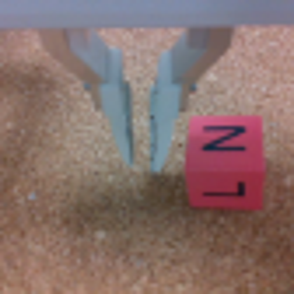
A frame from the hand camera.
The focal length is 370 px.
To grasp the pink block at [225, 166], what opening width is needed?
3.4 cm

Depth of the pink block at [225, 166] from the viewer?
16.5 cm

